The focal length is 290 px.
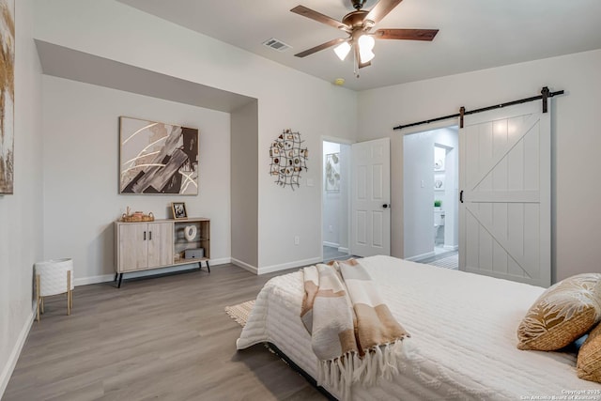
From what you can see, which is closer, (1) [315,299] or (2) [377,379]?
(2) [377,379]

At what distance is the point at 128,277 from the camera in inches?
148

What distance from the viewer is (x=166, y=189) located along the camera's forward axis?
4.00 metres

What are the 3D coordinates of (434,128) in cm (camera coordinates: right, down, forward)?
(197, -106, 421)

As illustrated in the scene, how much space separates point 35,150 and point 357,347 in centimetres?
324

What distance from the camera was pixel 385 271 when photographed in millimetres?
2213

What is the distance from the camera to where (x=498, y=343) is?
1.13 m

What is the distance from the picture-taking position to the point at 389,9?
222 cm

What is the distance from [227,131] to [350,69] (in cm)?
212

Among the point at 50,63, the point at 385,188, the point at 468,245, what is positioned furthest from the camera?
the point at 385,188

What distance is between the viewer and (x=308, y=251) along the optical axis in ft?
15.0

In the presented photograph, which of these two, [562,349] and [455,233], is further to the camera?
[455,233]

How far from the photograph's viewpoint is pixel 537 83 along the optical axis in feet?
11.0

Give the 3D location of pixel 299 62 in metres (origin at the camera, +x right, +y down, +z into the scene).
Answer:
(-0.02, -1.96, 4.05)

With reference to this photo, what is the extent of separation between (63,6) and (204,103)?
69.2 inches

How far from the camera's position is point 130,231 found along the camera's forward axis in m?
3.44

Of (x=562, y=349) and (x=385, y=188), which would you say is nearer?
(x=562, y=349)

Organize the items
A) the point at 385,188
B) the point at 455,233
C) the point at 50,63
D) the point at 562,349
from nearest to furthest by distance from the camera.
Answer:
the point at 562,349 < the point at 50,63 < the point at 385,188 < the point at 455,233

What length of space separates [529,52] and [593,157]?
1.35m

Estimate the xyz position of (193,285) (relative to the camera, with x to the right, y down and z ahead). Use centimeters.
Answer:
(-129, 104, 348)

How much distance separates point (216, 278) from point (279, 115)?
2454 millimetres

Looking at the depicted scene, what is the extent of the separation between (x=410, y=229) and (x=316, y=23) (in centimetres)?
336

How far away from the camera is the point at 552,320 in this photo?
1.06 metres
